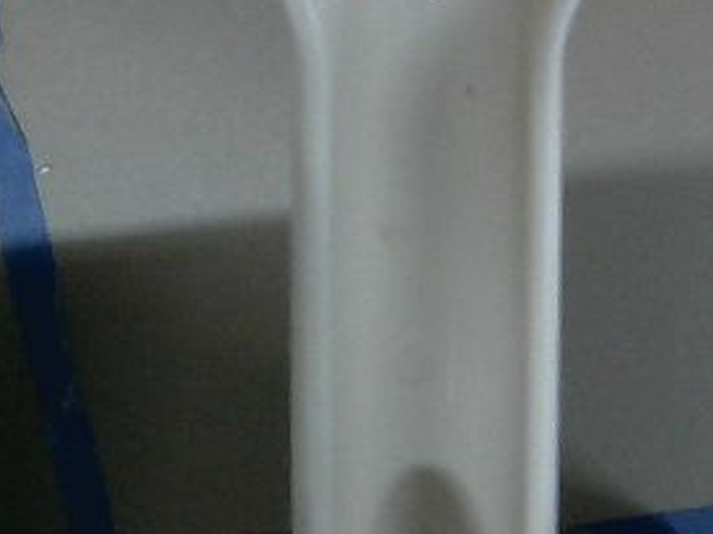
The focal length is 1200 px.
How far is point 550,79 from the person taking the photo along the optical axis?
133mm

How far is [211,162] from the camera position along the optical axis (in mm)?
231

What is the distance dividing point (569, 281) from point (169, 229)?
8.1cm

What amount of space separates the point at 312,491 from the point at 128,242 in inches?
4.40

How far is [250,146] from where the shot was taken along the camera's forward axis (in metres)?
0.230

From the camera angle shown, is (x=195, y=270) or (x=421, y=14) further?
(x=195, y=270)

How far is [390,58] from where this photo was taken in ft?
0.443

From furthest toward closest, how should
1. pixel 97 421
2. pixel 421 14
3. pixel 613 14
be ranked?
pixel 97 421, pixel 613 14, pixel 421 14

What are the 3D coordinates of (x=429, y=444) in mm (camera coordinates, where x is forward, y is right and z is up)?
(140, 8, -20)

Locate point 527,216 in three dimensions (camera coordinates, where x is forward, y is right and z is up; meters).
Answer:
(0.136, 0.019, 0.006)

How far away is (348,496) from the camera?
0.139 meters

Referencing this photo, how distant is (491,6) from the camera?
134mm

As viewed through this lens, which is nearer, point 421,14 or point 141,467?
point 421,14

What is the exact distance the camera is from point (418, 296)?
138 mm

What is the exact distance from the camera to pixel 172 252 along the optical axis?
0.784 ft

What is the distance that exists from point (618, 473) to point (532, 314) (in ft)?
0.457

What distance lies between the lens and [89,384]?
251 millimetres

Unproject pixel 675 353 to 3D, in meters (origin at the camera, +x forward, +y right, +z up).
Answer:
(0.253, 0.066, -0.018)

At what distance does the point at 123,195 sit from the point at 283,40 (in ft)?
0.145

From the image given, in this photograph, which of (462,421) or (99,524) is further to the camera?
(99,524)

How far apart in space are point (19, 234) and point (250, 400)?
0.193ft

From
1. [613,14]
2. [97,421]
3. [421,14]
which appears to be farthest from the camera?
[97,421]

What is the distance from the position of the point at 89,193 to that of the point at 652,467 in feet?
0.437
